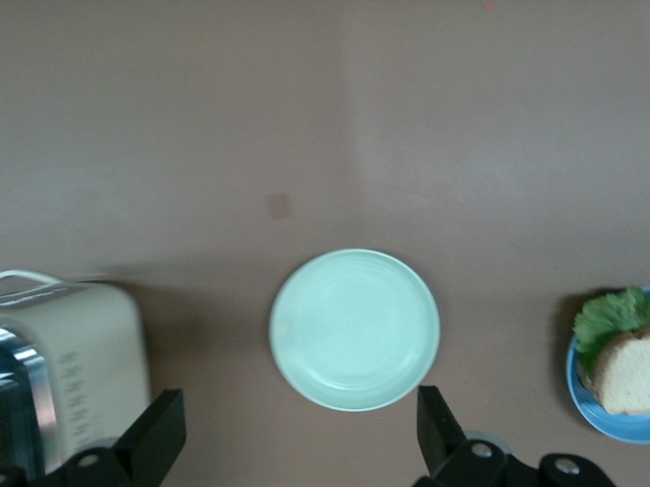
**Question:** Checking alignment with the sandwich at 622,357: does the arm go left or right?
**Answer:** Right

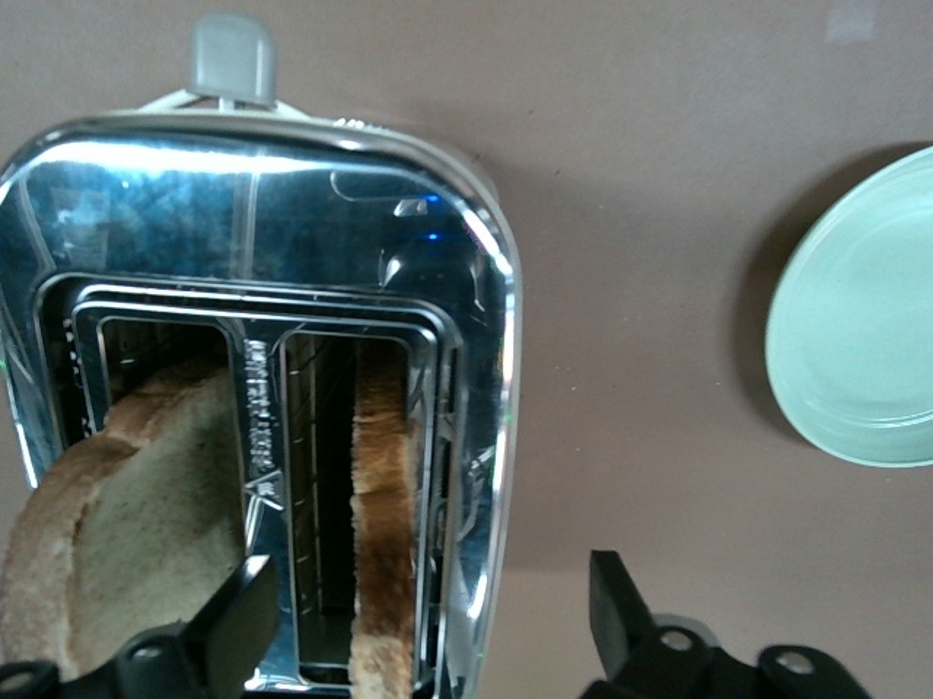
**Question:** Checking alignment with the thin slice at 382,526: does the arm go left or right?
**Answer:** Left

